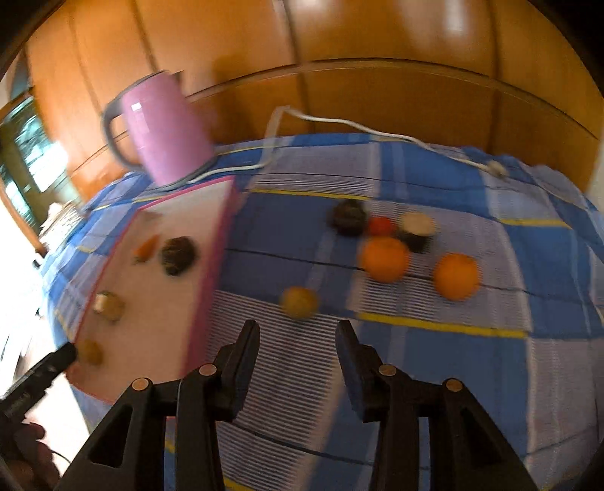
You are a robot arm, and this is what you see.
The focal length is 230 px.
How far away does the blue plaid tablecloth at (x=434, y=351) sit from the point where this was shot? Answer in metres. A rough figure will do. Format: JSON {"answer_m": 0.14}
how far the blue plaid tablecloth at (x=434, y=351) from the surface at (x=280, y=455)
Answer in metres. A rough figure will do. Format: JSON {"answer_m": 0.13}
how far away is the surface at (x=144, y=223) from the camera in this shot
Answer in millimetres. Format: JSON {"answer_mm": 319}
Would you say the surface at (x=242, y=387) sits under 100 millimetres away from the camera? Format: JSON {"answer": true}
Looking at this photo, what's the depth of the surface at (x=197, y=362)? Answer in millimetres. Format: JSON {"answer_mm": 148}
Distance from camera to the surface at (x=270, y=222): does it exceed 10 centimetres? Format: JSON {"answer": true}
